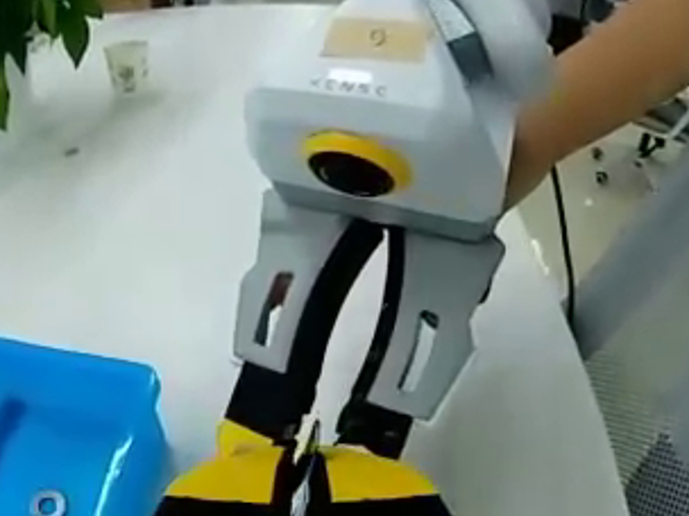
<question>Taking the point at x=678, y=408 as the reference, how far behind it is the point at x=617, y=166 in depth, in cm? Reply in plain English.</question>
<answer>212.2 centimeters.</answer>
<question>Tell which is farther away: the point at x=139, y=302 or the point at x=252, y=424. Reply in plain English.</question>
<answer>The point at x=139, y=302 lies farther out.</answer>
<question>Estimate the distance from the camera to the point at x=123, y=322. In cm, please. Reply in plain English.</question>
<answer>Approximately 28.8 centimeters.</answer>
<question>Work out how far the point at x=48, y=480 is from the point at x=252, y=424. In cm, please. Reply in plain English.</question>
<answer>Estimated: 13.4 centimeters.</answer>
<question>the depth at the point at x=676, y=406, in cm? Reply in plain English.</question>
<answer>22.7 centimeters or so.</answer>
